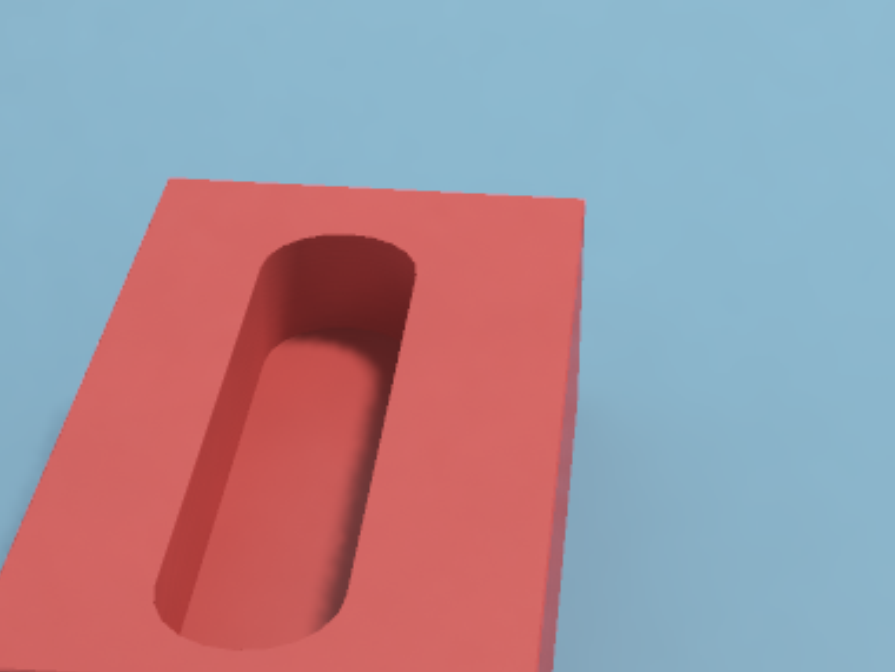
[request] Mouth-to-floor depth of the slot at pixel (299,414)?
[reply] 2.6 cm
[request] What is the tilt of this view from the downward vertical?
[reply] 59 degrees
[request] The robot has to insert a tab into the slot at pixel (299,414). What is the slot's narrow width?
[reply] 3.7 cm
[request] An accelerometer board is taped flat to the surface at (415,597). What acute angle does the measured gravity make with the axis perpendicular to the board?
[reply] 0 degrees
